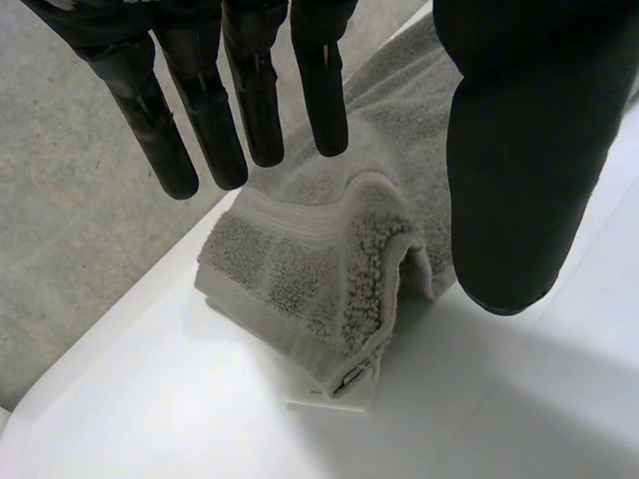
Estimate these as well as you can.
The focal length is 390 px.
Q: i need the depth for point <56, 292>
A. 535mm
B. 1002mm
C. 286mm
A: A
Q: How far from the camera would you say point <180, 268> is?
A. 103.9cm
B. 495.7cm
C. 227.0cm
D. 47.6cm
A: D
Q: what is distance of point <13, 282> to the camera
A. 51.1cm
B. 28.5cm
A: A
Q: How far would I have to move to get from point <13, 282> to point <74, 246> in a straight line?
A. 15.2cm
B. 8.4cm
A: B
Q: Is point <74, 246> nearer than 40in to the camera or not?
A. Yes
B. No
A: A
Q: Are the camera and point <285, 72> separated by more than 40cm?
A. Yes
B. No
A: A
